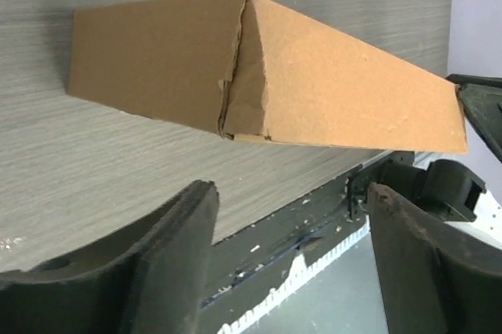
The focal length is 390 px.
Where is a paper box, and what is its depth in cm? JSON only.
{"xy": [230, 64], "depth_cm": 15.8}
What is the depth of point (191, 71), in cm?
17.6
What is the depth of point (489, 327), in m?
0.061
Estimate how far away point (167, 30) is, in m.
0.189
